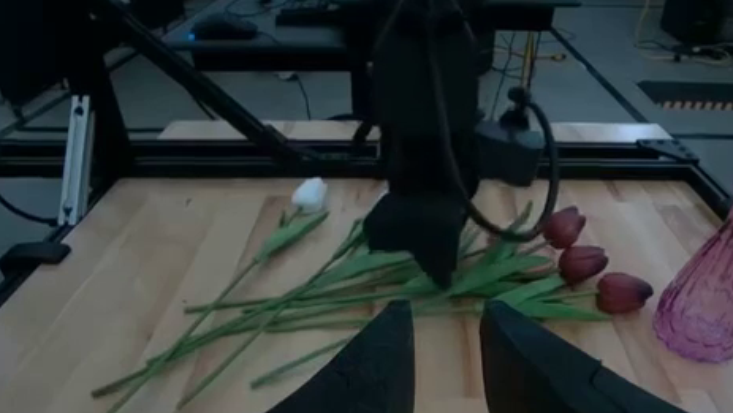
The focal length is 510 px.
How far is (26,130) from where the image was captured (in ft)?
9.32

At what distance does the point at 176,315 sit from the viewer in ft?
1.48

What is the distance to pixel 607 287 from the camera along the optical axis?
42.9 centimetres

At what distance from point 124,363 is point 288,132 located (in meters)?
0.42

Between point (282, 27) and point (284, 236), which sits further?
point (282, 27)

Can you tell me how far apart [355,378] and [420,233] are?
25.3 centimetres

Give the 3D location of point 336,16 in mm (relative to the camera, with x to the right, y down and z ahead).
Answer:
(-57, -367, 1023)

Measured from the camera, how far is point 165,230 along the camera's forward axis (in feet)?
1.85

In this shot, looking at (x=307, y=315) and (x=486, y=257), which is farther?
(x=486, y=257)

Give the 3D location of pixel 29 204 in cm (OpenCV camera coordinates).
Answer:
(-42.3, -0.1, 67.4)

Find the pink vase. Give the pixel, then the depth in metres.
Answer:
(727, 269), 0.360 metres

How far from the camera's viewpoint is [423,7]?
26.7cm

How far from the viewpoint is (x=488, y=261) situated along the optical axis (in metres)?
0.48

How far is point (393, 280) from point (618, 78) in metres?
3.44

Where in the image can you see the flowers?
(413,288)

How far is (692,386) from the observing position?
36.3 centimetres

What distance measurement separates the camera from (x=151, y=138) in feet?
2.34

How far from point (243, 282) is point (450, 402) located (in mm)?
225

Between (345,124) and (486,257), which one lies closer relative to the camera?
(486,257)
